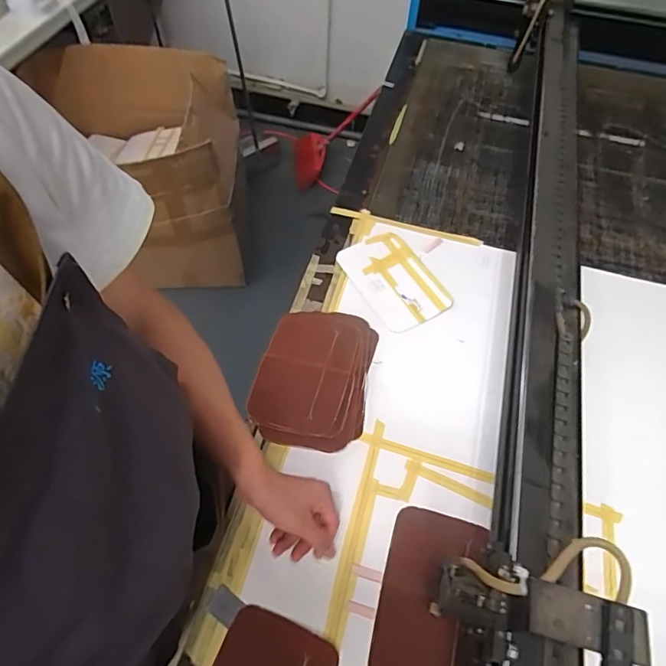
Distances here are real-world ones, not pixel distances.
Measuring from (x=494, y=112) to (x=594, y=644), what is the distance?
1.04 metres

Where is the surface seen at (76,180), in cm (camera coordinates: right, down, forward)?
(-16.9, -10.1, 31.4)

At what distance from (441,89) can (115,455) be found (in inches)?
42.80

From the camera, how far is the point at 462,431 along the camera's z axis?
68.6cm

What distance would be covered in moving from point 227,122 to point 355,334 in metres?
1.05

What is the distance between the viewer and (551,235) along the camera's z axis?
28.28 inches

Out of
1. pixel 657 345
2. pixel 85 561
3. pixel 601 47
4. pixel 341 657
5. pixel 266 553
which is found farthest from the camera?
pixel 601 47

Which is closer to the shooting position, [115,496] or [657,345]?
[115,496]

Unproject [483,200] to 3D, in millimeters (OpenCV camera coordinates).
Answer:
(296, -260, 939)

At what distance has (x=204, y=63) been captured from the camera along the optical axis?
140.0 centimetres

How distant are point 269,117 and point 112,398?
1.98 metres

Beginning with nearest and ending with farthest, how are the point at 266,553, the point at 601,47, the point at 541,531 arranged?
the point at 541,531 → the point at 266,553 → the point at 601,47

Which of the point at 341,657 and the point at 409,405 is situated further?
the point at 409,405

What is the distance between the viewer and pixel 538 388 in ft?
1.86

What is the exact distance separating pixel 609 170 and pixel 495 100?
12.00 inches

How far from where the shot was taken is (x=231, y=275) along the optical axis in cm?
158.0

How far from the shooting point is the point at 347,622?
1.832 ft

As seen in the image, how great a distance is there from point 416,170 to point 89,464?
841 mm

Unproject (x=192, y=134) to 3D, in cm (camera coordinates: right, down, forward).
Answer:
(-40.1, -56.7, 136.4)

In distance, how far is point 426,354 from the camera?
29.62 inches

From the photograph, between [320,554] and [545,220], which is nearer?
[320,554]

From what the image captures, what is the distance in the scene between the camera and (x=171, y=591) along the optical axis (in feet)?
1.19

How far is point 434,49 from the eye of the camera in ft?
3.97
